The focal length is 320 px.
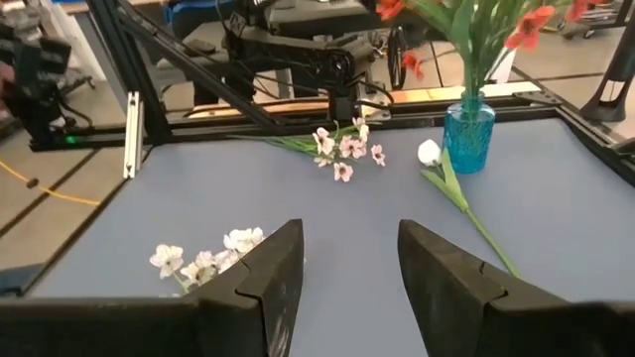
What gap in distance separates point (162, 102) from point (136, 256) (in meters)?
0.321

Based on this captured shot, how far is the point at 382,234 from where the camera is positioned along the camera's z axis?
0.379 meters

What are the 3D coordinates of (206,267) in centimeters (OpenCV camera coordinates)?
(-11.6, 8.9, 32.2)

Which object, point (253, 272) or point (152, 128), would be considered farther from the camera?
point (152, 128)

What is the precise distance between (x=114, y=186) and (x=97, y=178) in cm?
193.0

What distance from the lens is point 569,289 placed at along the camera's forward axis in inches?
11.81

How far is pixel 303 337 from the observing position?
288mm

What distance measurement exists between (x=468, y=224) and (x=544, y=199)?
11.0 cm

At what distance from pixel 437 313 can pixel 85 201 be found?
225.2 centimetres

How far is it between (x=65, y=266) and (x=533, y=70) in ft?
11.640

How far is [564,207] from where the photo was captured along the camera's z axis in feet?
1.258

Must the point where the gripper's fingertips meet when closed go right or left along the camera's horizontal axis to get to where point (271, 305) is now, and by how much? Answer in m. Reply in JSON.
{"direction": "left", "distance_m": 0.021}

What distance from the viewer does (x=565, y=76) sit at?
2741 millimetres

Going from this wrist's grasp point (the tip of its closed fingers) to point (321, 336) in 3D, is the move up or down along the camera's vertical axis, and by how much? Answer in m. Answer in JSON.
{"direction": "down", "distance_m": 0.123}

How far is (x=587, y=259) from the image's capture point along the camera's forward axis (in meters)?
0.324

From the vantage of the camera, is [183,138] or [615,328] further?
[183,138]

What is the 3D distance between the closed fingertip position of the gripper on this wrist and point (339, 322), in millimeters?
219

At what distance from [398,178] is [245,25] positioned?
42.9cm

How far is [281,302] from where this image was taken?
3.02 inches

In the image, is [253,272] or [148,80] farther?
[148,80]

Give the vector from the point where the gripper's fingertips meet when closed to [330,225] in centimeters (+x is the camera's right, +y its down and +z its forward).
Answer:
(0.1, 3.9, 29.0)

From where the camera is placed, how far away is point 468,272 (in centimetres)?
6.9

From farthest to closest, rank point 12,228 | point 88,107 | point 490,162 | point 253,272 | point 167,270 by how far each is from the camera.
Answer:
1. point 88,107
2. point 12,228
3. point 490,162
4. point 167,270
5. point 253,272

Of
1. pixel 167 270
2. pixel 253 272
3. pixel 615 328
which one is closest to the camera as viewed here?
pixel 615 328

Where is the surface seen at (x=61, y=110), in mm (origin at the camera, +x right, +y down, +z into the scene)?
(-524, -139, 636)

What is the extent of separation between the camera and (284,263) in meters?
0.077

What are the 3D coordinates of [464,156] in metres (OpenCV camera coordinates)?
(0.199, -0.033, 0.444)
